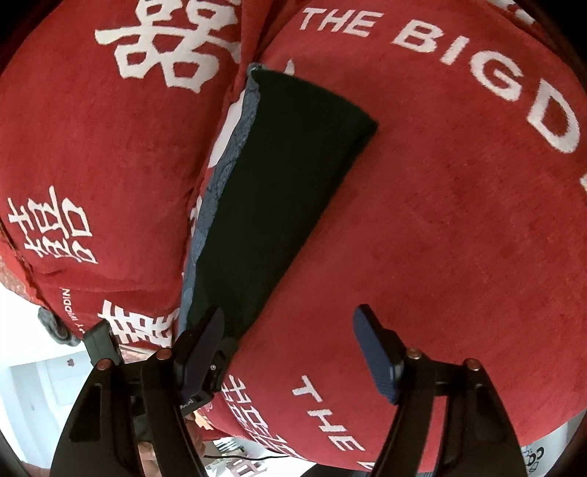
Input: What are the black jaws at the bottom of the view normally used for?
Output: Gripping and picking up objects
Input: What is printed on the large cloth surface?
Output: It has white lettering, including English words and East Asian-style characters.
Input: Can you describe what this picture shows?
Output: A dark folded piece of fabric with a grey edge lies on a red cloth with white printing, with black gripper fingers in the foreground.
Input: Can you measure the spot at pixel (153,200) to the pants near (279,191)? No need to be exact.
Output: approx. 0.24 m
